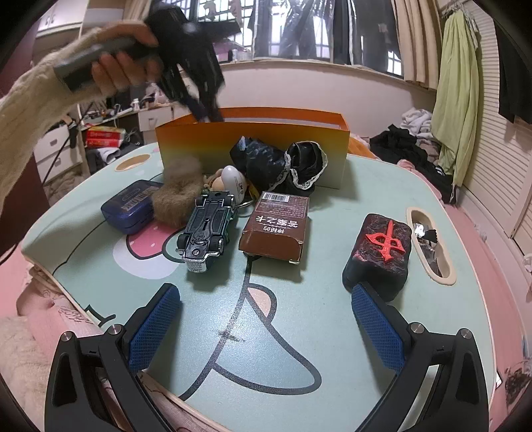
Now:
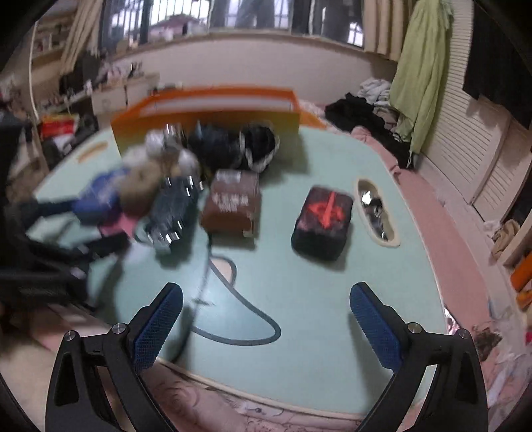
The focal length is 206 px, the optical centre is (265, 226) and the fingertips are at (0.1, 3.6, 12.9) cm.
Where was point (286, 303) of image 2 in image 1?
[332, 348]
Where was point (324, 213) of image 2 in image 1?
[383, 244]
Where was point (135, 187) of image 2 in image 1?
[172, 198]
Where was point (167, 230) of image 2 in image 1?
[204, 245]
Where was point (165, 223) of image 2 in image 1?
[202, 238]
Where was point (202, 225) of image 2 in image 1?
[242, 247]
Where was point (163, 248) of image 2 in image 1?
[197, 264]
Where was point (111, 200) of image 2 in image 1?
[145, 211]
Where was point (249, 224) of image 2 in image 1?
[297, 251]
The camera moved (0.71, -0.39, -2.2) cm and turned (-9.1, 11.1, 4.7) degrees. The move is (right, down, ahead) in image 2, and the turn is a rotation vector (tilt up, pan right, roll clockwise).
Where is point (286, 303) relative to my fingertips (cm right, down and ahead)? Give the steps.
In image 1: (332, 348)
Lens distortion: too large to triangulate
Depth by eye ≈ 13.0 cm
Right of the camera ≈ 1.4 cm
Down from the camera ≈ 5.1 cm
From the fingertips = (right, down, depth) - fingertips = (1.4, 5.1, 13.0) - (0.1, 3.6, 12.9) = (1.3, 1.5, 0.1) cm
Between the fingers? maybe
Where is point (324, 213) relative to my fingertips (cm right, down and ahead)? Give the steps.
In image 1: (383, 244)
Lens distortion: too large to triangulate
Depth by eye ≈ 14.8 cm
Right of the camera ≈ 4.4 cm
Down from the camera ≈ -1.0 cm
From the fingertips = (right, down, depth) - fingertips = (4.4, -1.0, 14.8) - (0.1, 3.6, 12.9) = (4.3, -4.6, 1.9) cm
Between the fingers? no
